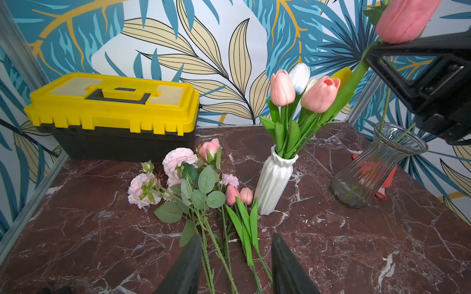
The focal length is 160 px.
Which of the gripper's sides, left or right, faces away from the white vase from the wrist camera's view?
Left
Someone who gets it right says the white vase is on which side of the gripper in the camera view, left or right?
Right
